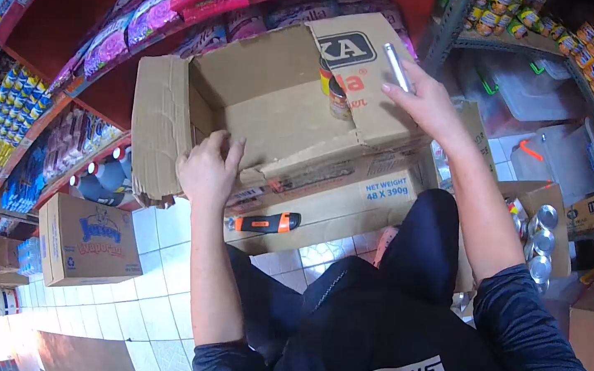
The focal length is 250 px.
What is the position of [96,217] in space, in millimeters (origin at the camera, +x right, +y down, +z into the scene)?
(-824, 99, 786)

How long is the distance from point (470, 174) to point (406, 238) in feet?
1.08

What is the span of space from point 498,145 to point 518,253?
0.99 metres

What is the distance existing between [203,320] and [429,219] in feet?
1.55

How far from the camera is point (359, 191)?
0.55m

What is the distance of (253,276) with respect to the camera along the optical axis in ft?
1.85

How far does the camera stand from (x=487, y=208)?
0.24m

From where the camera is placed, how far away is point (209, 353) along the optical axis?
0.835ft

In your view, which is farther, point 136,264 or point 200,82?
point 136,264

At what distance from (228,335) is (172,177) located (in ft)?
0.80

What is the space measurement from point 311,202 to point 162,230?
30.78 inches

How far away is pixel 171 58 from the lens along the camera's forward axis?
425mm

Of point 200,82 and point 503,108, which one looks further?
point 503,108

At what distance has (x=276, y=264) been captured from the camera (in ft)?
2.92

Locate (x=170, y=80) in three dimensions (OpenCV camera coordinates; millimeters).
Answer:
(-242, -202, 411)

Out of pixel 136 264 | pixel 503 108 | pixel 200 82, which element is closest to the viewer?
pixel 200 82

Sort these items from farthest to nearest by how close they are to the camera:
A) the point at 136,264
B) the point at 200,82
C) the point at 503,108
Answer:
the point at 136,264 > the point at 503,108 > the point at 200,82

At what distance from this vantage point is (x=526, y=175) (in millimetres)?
716

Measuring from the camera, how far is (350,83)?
39.9 centimetres

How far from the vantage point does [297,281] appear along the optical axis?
0.83 metres

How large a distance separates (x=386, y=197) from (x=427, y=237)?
0.13 m

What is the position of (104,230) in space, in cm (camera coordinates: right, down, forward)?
(-79.8, 15.7, 80.8)

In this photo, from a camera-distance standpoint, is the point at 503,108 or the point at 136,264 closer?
the point at 503,108
